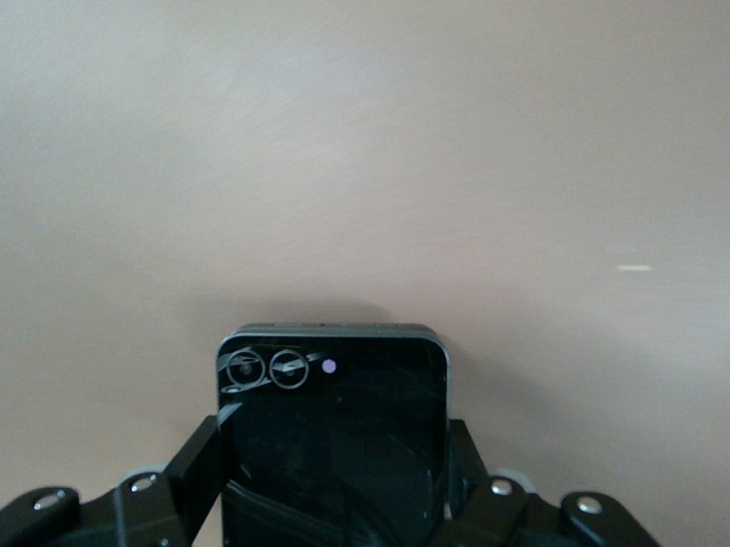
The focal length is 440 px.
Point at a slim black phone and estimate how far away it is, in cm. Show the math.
Location: (333, 410)
Endpoints: (221, 435), (447, 435)
Size in the image = 447 - 221 = 226 px
Actual size: about 7.2 cm
Depth = focal length * actual size / size in the image = 440 * 7.2 / 226 = 14.0 cm
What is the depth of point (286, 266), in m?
0.172
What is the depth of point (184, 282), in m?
0.174
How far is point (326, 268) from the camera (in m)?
0.171
